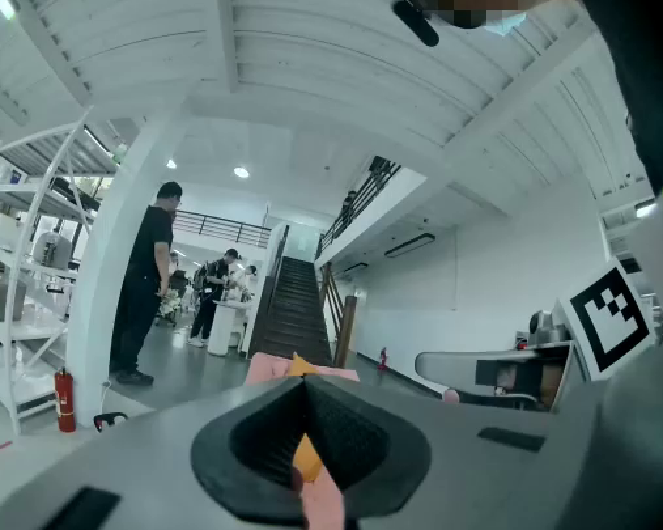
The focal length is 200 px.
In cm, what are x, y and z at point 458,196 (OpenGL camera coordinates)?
(168.0, 90.2, -240.7)

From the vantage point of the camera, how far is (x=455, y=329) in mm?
2581

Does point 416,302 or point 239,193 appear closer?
point 416,302

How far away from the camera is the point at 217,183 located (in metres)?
6.319

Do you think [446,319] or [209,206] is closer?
[446,319]

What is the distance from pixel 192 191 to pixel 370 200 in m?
6.359

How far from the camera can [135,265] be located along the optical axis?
97.5 cm

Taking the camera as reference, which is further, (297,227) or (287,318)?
(297,227)

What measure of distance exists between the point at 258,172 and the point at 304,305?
4.544 metres

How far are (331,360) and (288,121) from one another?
327.9cm

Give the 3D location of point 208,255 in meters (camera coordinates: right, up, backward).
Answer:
(-4.182, 0.372, -5.991)

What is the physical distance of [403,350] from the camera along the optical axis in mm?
3475

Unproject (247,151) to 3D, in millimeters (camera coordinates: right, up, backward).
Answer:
(-2290, 3327, -4979)

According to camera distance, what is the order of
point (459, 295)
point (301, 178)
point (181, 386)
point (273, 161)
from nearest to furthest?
point (181, 386) → point (459, 295) → point (273, 161) → point (301, 178)

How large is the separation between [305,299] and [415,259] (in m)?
2.616

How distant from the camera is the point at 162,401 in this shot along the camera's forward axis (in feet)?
2.892

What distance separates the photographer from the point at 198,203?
6046 mm

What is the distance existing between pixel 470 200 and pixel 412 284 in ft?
6.013

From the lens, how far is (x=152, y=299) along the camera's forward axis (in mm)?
1052

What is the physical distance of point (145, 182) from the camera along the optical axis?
3.228ft

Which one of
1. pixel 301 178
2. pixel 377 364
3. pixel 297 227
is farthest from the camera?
pixel 297 227

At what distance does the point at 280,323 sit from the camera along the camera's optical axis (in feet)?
11.679

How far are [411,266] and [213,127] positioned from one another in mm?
5824
